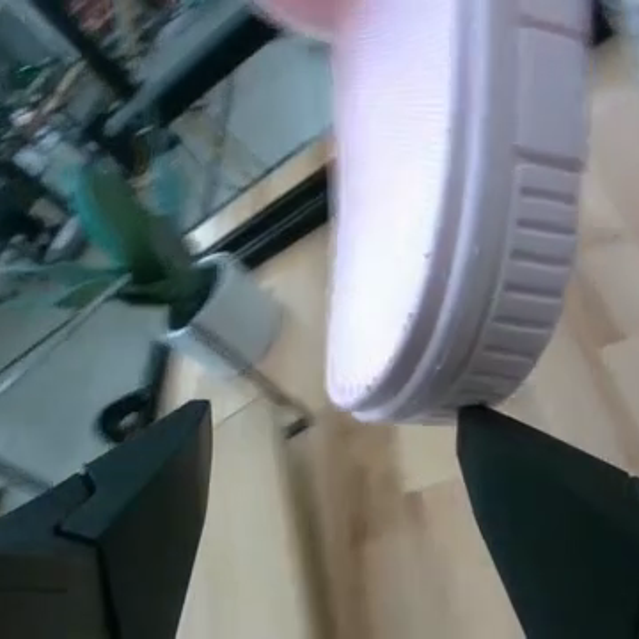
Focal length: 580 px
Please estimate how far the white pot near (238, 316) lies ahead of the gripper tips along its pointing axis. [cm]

40.3 centimeters

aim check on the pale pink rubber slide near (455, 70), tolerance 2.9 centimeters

no

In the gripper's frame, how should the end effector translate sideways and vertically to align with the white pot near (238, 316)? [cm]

left: 5.4 centimeters, down: 11.8 centimeters

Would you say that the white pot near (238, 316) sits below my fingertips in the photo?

no

